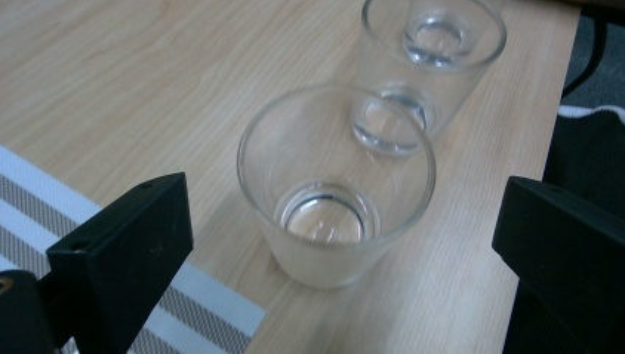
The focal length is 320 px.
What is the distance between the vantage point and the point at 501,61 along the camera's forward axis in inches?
10.78

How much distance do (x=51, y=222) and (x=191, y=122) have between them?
10.6 cm

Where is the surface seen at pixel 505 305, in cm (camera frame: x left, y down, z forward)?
(-10.7, 7.1, 17.7)

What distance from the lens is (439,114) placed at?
17.8cm

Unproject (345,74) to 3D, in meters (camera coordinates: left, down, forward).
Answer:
(-0.027, -0.083, 0.262)

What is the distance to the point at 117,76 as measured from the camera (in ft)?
0.84

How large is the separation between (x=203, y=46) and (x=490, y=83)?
0.24 meters

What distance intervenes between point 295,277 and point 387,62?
121 millimetres

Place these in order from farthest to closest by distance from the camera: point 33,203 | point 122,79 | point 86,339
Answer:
point 122,79 > point 33,203 > point 86,339

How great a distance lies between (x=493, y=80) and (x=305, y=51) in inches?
6.22

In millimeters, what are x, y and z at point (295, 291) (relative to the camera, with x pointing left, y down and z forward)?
(9, 63, 178)

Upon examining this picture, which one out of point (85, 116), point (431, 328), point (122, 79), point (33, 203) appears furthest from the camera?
point (122, 79)

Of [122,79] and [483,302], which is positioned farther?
[122,79]

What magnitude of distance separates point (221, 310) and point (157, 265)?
0.11 meters

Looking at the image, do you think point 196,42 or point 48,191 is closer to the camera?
point 48,191

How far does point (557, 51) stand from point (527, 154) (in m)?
0.13

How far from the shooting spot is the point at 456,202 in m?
0.21

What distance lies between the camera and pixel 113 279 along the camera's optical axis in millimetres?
61

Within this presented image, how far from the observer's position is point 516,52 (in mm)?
281

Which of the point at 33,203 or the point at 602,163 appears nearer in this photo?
the point at 33,203

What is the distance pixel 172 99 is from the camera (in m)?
0.24

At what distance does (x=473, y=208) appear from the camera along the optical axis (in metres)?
0.20

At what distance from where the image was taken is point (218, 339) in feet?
0.54
